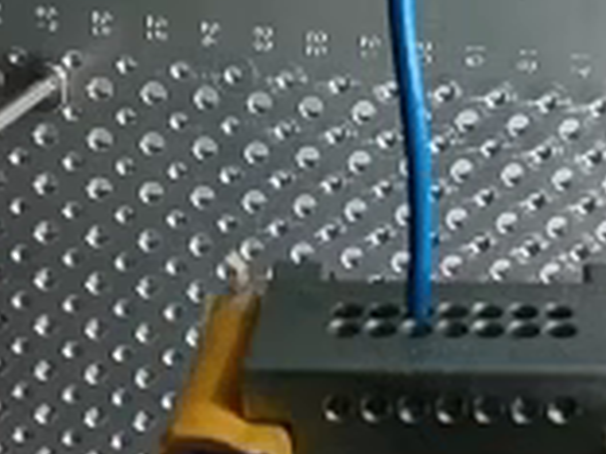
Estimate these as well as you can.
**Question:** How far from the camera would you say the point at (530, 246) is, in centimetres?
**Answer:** 46.0 centimetres

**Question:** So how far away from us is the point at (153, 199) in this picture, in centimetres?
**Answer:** 46.7 centimetres

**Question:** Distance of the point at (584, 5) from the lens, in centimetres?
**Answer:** 42.2 centimetres

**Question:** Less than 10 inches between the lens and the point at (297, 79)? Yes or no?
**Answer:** no

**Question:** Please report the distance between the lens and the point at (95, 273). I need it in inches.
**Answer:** 18.9 inches

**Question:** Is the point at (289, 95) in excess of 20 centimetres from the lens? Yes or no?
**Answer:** yes

